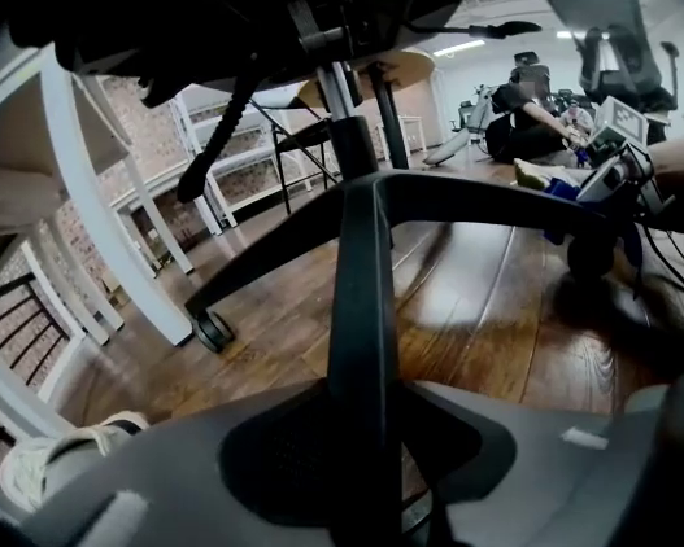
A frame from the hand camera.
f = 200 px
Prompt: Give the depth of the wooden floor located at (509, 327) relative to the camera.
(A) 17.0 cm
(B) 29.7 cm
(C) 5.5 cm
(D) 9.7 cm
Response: A

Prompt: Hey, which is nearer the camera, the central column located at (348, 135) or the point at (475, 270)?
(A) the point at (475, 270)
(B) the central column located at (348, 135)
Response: B

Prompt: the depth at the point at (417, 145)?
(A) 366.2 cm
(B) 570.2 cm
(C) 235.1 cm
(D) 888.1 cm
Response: A

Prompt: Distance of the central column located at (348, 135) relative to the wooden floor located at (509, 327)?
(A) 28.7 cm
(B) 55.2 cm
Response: A

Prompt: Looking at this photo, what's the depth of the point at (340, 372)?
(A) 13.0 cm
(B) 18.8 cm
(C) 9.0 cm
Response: C

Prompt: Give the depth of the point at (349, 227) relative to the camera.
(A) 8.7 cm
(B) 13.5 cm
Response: B

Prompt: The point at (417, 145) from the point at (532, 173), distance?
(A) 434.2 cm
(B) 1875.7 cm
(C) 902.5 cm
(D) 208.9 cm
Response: A

